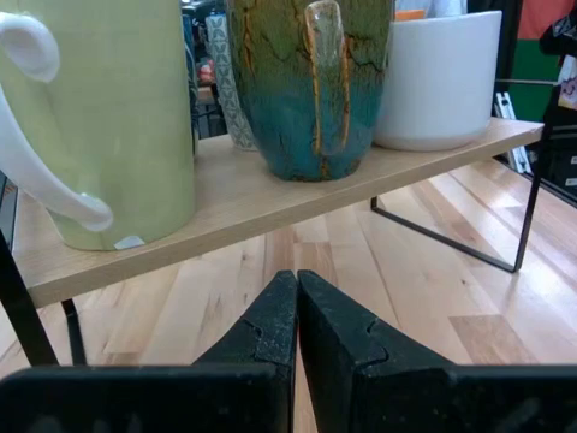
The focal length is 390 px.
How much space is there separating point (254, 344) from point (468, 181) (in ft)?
2.213

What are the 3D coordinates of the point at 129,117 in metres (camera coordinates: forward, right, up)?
(0.164, -0.069, 0.043)

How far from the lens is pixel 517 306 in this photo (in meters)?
0.364

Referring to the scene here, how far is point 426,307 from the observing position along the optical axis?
367 millimetres

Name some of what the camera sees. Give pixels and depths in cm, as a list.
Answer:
- shelf (267, 209): 22.2 cm
- cream mug (112, 120): 16.0 cm

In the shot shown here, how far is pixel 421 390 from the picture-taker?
0.136ft

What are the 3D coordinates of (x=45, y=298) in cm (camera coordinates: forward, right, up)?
(16.6, -11.0, -3.7)

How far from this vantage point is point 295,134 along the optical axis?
0.753ft

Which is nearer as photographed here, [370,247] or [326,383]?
[326,383]

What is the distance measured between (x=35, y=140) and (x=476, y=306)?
14.41 inches

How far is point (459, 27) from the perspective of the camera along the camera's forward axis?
25.7cm

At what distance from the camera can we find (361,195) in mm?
251

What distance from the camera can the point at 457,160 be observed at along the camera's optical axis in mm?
296

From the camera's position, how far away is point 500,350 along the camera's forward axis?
314 millimetres

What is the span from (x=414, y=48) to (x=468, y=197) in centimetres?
39.0

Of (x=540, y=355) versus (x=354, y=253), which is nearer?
(x=540, y=355)

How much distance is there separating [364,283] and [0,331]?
0.367 meters

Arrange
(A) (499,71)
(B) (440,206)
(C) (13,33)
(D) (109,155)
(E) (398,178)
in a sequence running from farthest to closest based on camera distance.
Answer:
(A) (499,71) → (B) (440,206) → (E) (398,178) → (D) (109,155) → (C) (13,33)
